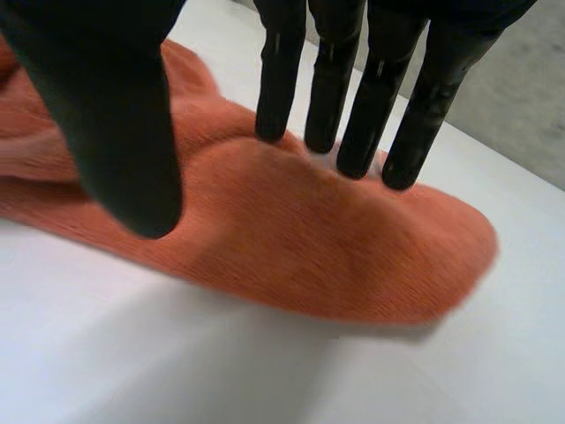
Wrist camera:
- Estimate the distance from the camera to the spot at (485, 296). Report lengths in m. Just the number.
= 0.335
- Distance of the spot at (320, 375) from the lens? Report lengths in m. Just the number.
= 0.242
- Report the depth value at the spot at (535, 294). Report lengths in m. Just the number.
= 0.355
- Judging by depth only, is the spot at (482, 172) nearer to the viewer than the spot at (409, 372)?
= No
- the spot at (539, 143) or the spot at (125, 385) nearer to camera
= spot at (125, 385)
